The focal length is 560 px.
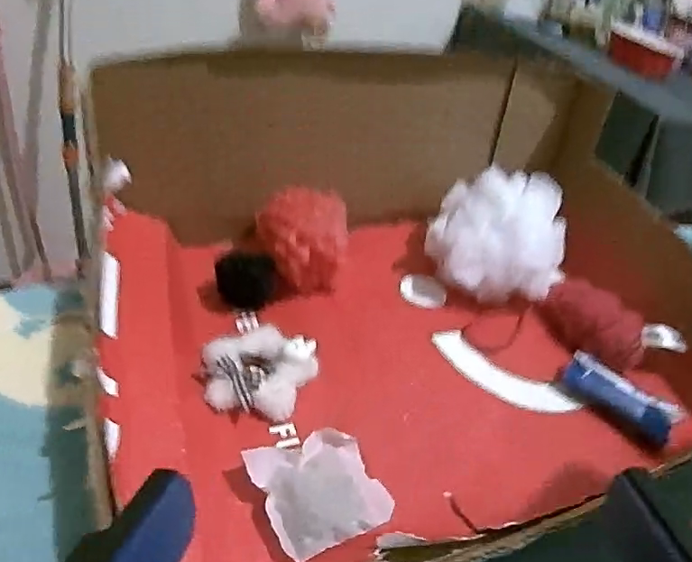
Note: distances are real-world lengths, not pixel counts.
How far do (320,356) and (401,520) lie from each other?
0.11 m

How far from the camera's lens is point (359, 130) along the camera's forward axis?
0.36 meters

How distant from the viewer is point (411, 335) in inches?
12.91

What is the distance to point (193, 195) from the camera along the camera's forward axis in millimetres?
351

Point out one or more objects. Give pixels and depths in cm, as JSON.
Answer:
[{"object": "white puff", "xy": [497, 234], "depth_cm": 34.0}, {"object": "small white fluffy charm", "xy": [258, 373], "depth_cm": 27.5}, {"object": "coral puff", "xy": [303, 235], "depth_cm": 31.9}, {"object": "black pom-pom", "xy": [246, 279], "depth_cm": 31.3}, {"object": "blue tissue pack", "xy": [619, 400], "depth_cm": 28.3}, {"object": "cardboard box", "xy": [299, 121], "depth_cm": 34.4}]

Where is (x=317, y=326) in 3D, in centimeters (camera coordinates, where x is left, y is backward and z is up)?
(1.7, -32.7, -2.7)

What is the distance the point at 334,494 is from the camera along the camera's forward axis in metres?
0.23

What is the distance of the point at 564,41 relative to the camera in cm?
105.9

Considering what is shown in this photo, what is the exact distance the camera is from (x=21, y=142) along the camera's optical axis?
1102 millimetres

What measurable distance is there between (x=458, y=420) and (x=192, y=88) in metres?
0.24

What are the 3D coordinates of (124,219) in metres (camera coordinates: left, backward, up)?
(0.139, -0.327, 0.040)

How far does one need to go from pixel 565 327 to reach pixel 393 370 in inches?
4.74

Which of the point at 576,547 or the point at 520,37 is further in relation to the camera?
the point at 520,37

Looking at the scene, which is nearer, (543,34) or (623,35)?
(623,35)

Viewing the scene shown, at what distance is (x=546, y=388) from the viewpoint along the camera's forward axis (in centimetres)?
30.5

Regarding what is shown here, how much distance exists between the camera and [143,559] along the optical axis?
3.32 inches

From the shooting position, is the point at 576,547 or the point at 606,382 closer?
the point at 576,547

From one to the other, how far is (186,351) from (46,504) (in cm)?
11.1
